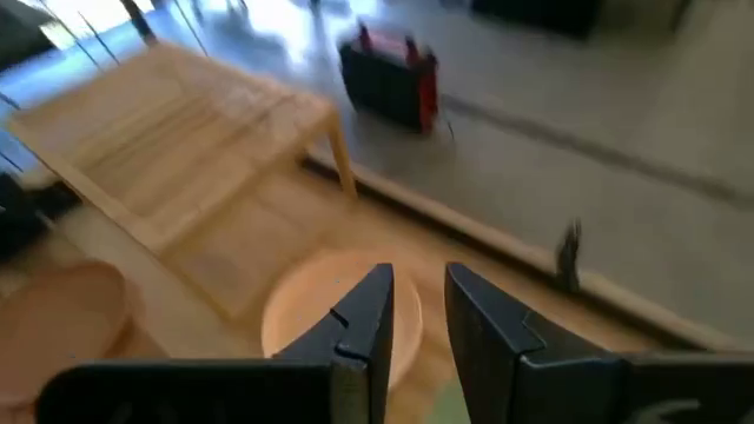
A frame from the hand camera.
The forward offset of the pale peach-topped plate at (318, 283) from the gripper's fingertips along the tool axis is 333 millimetres.
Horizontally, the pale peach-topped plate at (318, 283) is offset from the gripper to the left.
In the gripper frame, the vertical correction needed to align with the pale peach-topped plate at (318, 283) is 203 millimetres down.
